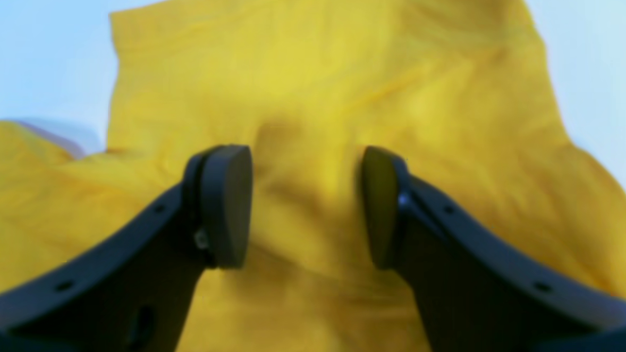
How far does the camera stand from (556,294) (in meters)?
0.05

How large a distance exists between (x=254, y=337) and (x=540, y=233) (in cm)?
12.0

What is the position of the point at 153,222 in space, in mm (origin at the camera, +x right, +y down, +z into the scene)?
(-41, 12, 72)

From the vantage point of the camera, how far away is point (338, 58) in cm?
13.5

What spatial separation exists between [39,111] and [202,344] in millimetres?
172

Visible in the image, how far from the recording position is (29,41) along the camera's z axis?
0.19 m

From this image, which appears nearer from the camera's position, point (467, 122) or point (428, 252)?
point (428, 252)

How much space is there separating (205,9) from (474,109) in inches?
5.70

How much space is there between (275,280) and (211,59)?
0.11 meters

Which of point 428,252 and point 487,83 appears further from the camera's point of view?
point 487,83

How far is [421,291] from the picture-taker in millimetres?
81

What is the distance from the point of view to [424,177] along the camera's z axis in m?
0.12

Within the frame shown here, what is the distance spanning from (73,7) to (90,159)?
111 millimetres

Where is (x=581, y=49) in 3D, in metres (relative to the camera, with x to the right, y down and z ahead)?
(0.105, -0.050, 0.116)

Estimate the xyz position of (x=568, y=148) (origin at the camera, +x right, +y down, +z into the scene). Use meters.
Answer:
(0.094, -0.010, 0.109)

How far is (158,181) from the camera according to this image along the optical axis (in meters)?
0.14

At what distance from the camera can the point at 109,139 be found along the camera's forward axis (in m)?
0.16

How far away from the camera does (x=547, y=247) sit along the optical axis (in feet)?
0.35

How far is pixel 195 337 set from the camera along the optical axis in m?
0.13

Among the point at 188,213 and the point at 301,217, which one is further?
the point at 301,217

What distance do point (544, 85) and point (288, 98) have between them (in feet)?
0.34
